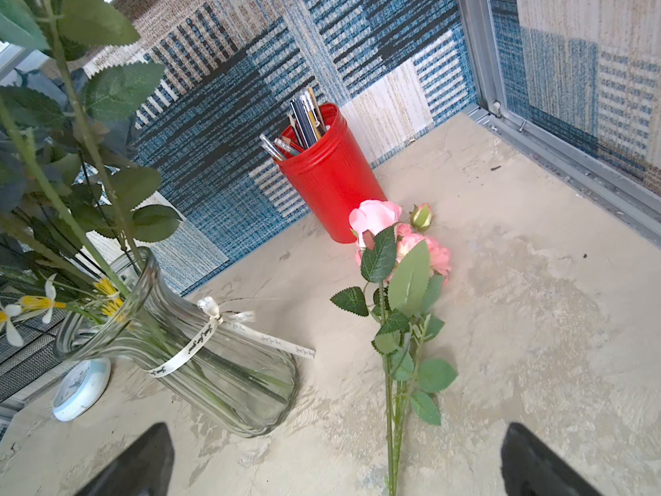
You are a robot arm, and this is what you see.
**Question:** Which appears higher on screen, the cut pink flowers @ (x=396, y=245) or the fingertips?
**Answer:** In the image, the cut pink flowers @ (x=396, y=245) appears higher than the fingertips.

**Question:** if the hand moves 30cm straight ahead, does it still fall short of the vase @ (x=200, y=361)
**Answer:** no

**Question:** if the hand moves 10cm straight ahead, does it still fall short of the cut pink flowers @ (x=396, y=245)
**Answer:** yes

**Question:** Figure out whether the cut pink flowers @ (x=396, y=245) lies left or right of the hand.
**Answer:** Right, judging by the image.

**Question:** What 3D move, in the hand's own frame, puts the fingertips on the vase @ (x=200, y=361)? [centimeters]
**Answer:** The hand-frame displacement from the fingertips to the vase @ (x=200, y=361) is 13.8cm to the left, 12.3cm down and 16.6cm forward.

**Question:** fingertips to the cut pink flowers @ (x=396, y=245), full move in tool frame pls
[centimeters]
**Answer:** Go 4.8cm to the right, 5.2cm down and 25.2cm forward.

